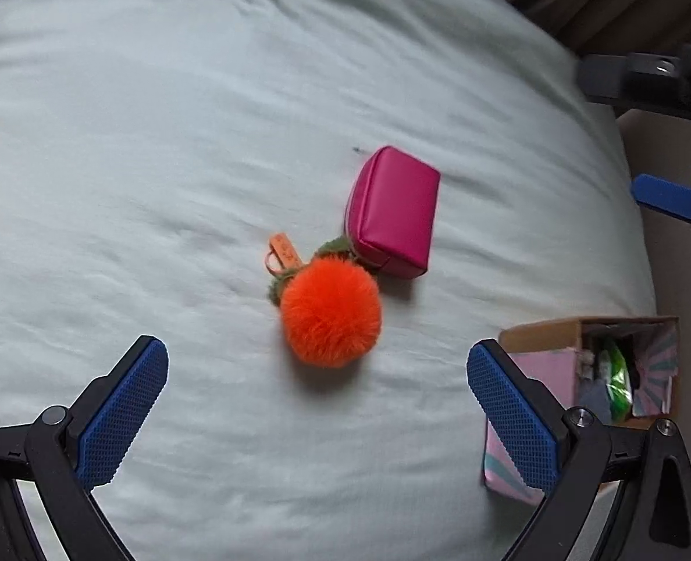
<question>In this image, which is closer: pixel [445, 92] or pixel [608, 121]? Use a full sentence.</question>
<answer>Out of pixel [445, 92] and pixel [608, 121], closest to the camera is pixel [445, 92].</answer>
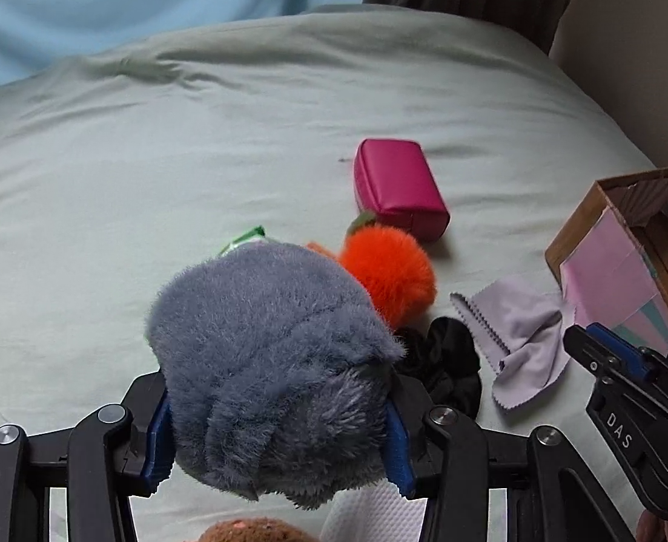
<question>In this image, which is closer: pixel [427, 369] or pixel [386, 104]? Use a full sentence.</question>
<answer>Out of pixel [427, 369] and pixel [386, 104], closest to the camera is pixel [427, 369].</answer>
